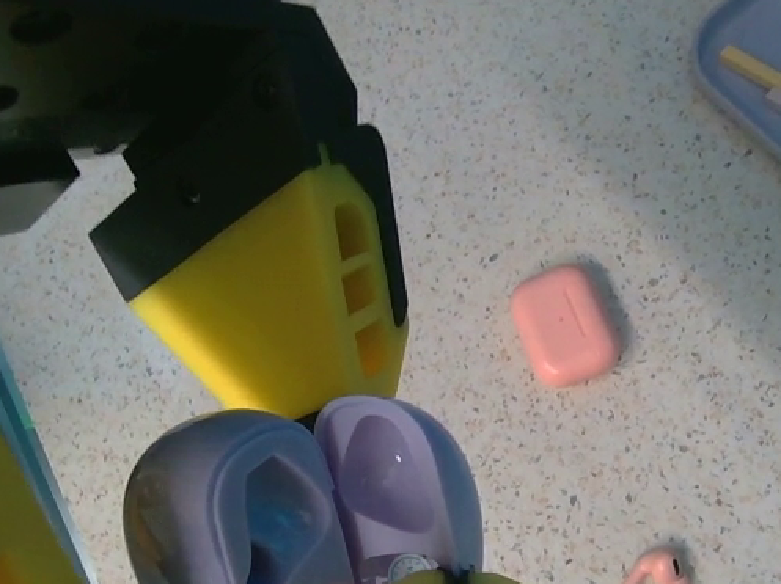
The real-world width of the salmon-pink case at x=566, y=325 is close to 4.5 centimetres.
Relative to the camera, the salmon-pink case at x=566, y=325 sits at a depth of 30.0 centimetres.
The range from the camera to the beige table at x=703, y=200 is 31.8 centimetres.
